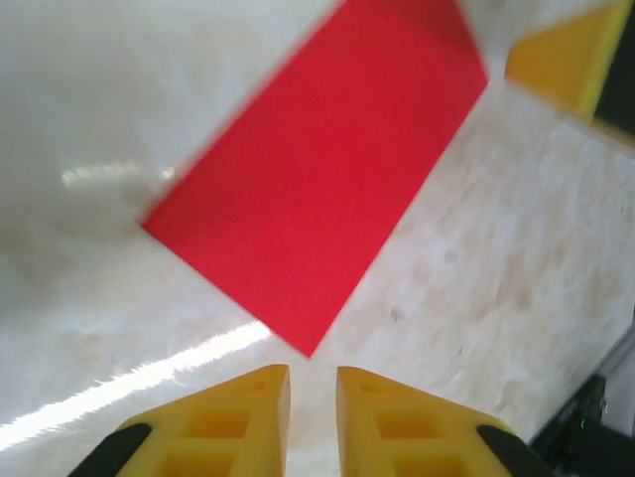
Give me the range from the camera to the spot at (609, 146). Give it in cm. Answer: About 37.7 cm.
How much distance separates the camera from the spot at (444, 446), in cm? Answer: About 5.9 cm.
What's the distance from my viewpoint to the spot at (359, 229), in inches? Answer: About 7.3 in.
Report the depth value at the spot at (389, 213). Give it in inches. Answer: About 7.7 in.
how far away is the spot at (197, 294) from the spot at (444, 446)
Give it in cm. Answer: About 10.4 cm.
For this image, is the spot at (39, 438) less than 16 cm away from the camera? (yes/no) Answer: Yes.
